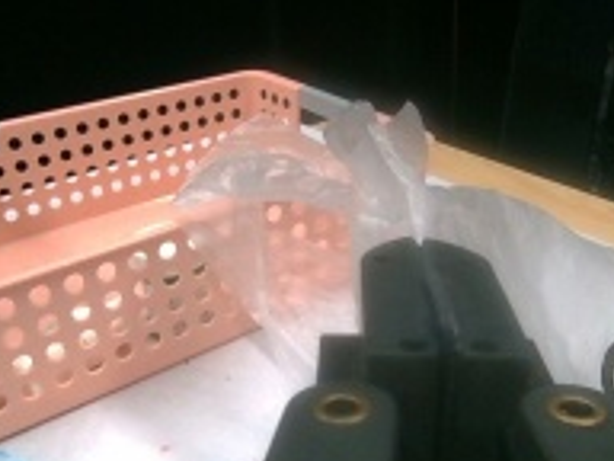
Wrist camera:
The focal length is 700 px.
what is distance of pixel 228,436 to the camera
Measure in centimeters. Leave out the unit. 31.7
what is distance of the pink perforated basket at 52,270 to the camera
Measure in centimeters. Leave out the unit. 30.1
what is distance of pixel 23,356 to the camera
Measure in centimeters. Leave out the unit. 32.2
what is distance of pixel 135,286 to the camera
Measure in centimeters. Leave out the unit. 32.9
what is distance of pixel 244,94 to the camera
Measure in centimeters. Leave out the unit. 56.0
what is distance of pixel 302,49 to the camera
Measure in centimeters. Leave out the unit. 152.0
